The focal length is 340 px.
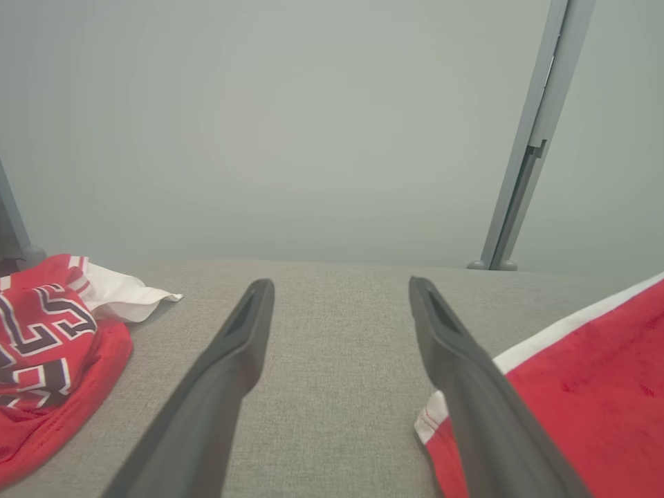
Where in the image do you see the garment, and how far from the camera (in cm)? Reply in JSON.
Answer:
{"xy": [651, 373], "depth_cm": 22.0}

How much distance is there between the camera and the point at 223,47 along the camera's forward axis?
1.855 ft

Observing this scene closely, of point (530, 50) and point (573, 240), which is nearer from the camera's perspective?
point (530, 50)

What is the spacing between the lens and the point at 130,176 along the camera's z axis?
657mm

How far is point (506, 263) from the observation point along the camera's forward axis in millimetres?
761

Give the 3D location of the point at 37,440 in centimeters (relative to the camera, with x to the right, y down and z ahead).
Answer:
(-17.7, 11.5, 19.8)

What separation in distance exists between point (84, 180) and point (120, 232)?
0.380ft

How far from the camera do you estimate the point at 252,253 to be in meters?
0.730

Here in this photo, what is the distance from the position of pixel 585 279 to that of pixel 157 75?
2.392ft

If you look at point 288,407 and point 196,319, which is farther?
point 196,319

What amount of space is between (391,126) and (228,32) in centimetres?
30.8

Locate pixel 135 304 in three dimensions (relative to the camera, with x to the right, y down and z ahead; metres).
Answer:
(-0.174, 0.049, 0.305)

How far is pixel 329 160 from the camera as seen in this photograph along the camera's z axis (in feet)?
2.134

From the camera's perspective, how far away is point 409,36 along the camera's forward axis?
562 millimetres

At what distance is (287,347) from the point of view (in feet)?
0.952

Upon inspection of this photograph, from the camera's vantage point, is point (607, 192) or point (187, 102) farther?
point (607, 192)

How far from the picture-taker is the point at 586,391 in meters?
0.219

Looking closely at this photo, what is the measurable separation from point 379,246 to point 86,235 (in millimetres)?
606
